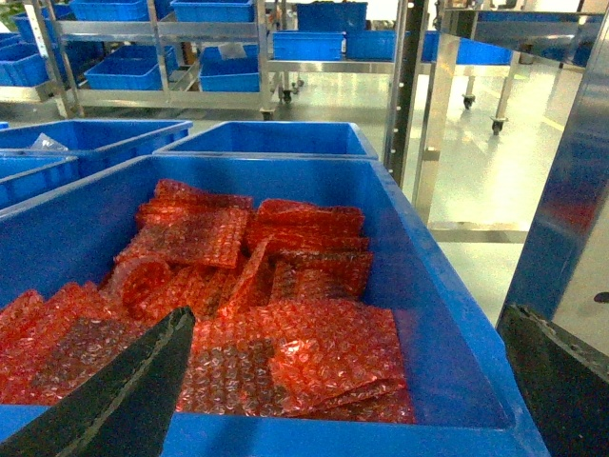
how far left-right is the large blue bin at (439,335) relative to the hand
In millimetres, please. Right: 59 millimetres.
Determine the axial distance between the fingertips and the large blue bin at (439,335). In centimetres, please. 7.7 centimetres.
